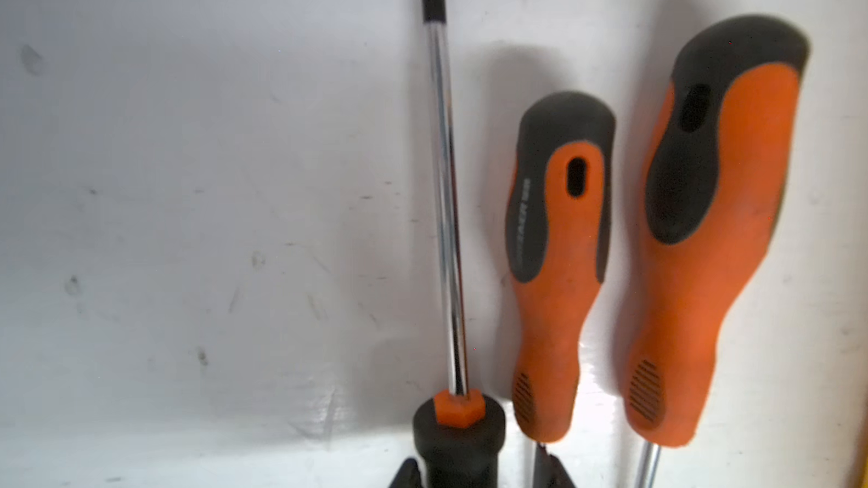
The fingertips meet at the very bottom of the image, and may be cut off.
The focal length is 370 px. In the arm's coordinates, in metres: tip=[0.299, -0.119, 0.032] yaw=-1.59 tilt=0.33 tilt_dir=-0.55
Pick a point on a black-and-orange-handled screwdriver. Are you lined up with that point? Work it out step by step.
Black-and-orange-handled screwdriver: pixel (460, 487)
Where the gripper would land: (478, 472)
Gap right in the image: about -0.005 m
Gap up in the image: about 0.000 m
Image right, in the arm's axes = (cos(yaw), sin(yaw)) = (cos(-1.59), sin(-1.59)) = (-0.019, -1.000)
Image up, in the arm's axes = (-sin(yaw), cos(yaw)) = (1.000, -0.019)
Move = gap right * image right + gap up * image up = -0.005 * (-0.019, -1.000) + 0.000 * (1.000, -0.019) = (0.000, 0.005) m
Goal = tip + move = (0.299, -0.119) + (0.000, 0.005) = (0.299, -0.114) m
Distance to move = sqrt(0.000^2 + 0.005^2) = 0.005 m
Lined up (within 0.02 m)? 0.005 < 0.02, so yes
